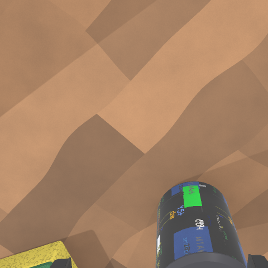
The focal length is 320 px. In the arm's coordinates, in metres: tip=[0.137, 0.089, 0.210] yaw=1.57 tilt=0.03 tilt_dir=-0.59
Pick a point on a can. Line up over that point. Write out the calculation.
Can: pixel (196, 229)
Going straight down, the gripper lands at: (162, 120)
Offset right in the image ≈ 0.027 m
Offset up in the image ≈ -0.064 m
Image right, in the arm's axes = (cos(yaw), sin(yaw)) = (cos(1.57), sin(1.57)) = (0.001, 1.000)
Image up, in the arm's axes = (-sin(yaw), cos(yaw)) = (-1.000, 0.001)
Move = offset right × image right + offset up × image up = 0.027 × (0.001, 1.000) + (-0.064) × (-1.000, 0.001) = (0.064, 0.027) m
New position = tip + move = (0.137, 0.089) + (0.064, 0.027) = (0.201, 0.116) m
Distance to move = √(0.064² + 0.027²) = 0.069 m
Lined up before moving (within 0.02 m)? 0.069 ≥ 0.02, so no
